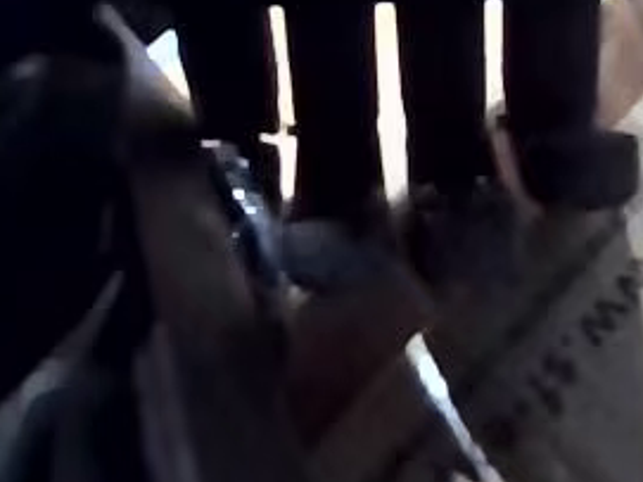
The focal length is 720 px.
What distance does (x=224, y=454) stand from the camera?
0.206 ft

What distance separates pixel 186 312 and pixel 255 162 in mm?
40

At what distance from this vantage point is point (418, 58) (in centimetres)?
9.8

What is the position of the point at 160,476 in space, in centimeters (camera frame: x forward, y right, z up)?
(6.1, -1.3, -1.9)

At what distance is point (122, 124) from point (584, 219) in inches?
2.74

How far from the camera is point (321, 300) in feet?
0.319

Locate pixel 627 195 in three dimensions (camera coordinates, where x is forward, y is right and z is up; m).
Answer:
(0.104, 0.045, 0.006)

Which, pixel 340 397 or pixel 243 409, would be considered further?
pixel 340 397

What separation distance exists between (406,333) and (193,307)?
0.139 feet

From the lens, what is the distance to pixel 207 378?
6.5cm

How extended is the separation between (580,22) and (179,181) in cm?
5.6

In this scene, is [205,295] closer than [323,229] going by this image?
Yes

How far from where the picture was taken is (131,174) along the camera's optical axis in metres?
0.068

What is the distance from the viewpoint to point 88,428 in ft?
0.230

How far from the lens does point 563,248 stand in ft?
0.339

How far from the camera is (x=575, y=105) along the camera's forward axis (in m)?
0.099

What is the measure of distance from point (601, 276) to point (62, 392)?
0.234ft

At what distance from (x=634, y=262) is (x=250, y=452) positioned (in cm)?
6.4

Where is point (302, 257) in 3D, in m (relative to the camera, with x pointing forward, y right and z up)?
(0.097, -0.002, -0.002)

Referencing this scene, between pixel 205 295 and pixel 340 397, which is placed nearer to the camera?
pixel 205 295

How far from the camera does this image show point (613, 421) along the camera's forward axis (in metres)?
0.091
